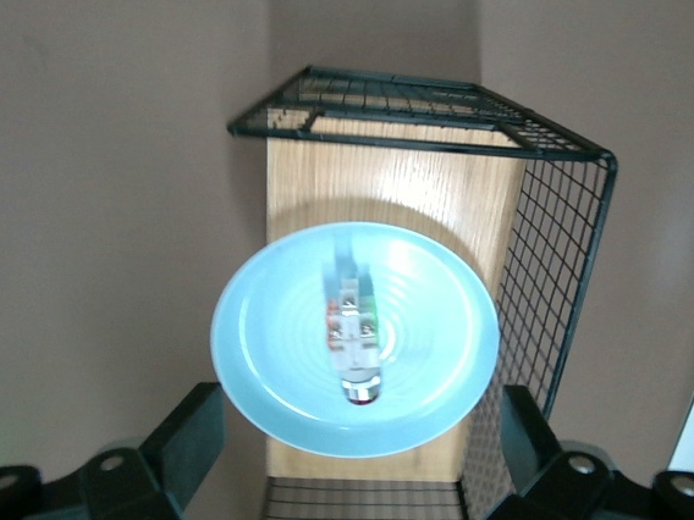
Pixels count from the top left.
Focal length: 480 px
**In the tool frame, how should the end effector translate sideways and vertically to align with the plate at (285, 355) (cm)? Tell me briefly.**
The gripper should go 6.4 cm left and 3.7 cm down.

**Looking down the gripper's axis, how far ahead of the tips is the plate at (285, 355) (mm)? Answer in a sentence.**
The plate at (285, 355) lies ahead of the gripper tips, along the gripper axis, by 159 mm.

